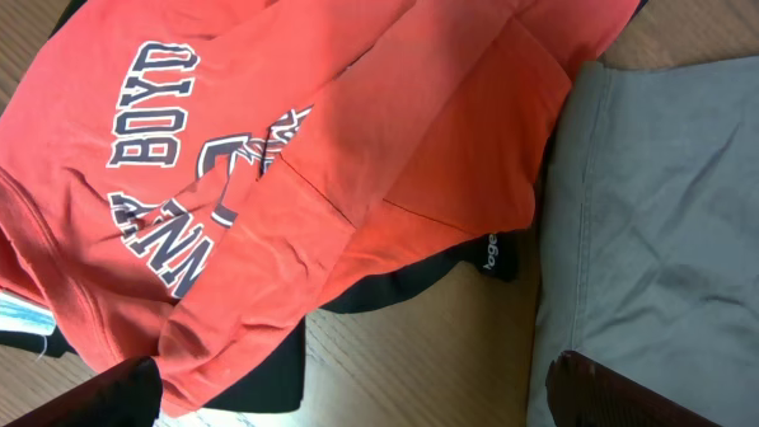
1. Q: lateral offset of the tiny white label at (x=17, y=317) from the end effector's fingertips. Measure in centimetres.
20.1 centimetres left
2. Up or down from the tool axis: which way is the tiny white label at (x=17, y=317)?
down
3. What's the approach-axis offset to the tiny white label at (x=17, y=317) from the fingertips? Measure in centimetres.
12.4 centimetres
